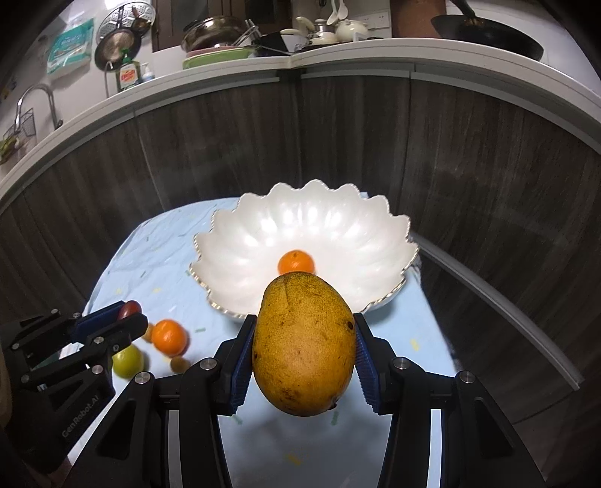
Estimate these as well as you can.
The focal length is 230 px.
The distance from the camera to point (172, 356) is 0.223 m.
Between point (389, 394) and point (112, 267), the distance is 0.500 m.
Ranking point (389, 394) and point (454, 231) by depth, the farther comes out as point (454, 231).
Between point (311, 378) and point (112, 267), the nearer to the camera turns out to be point (311, 378).
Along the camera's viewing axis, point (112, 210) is 0.443 m out.
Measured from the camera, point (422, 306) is 0.254 m away.
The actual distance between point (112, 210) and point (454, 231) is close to 0.787 m.
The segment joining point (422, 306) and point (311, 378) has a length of 0.226 m.
